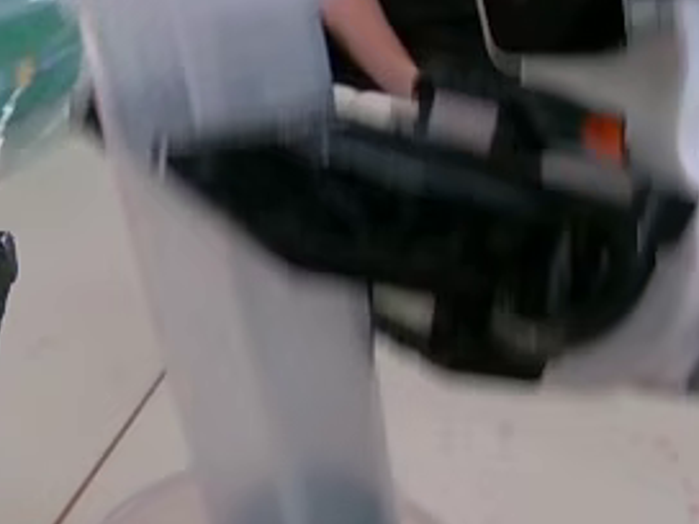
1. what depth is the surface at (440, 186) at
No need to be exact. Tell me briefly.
About 167 mm from the camera.
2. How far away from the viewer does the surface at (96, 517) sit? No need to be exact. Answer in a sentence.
It's 364 mm away.
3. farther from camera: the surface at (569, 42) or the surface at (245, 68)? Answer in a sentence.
The surface at (569, 42), it's more distant.
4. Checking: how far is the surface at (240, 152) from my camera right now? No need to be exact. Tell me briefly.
Roughly 156 mm.
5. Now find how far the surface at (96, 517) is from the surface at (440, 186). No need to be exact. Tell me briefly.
247 mm
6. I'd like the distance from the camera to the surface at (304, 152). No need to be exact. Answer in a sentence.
I'd say 159 mm.
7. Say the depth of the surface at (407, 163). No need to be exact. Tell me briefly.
Roughly 166 mm.
